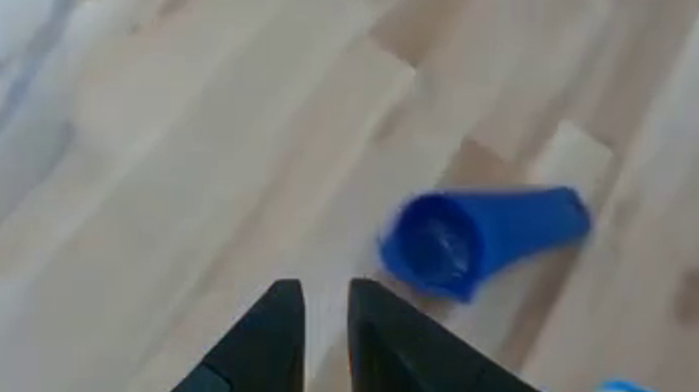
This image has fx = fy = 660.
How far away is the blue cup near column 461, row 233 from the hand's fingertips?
9.8 inches
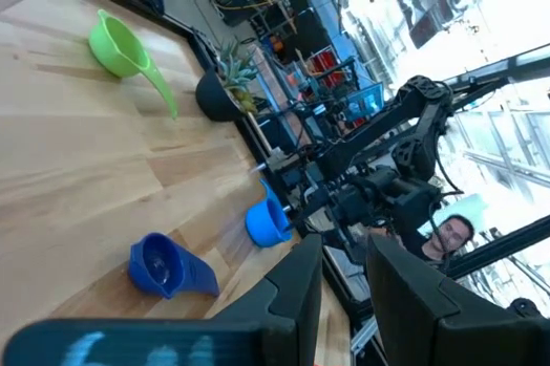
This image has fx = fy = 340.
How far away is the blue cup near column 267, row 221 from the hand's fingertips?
16.8 inches
